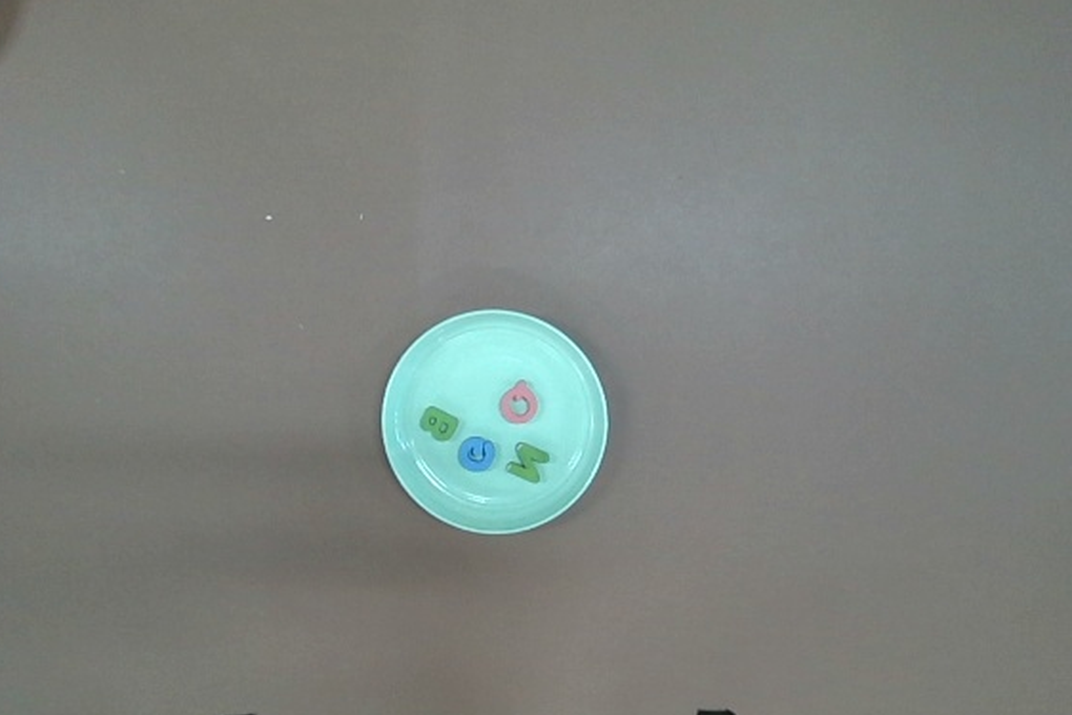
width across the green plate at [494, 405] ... 8 inches
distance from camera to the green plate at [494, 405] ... 26 inches
